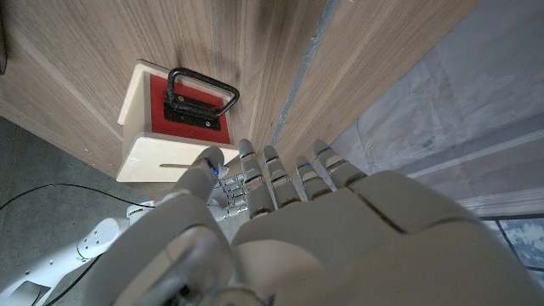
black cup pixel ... no black cup in view
black handle pixel ... [201, 90]
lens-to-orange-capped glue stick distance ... no orange-capped glue stick in this image
camera depth of the spot at [252, 66] ... 311 millimeters
camera-to-spot at [146, 69] distance ... 258 millimeters
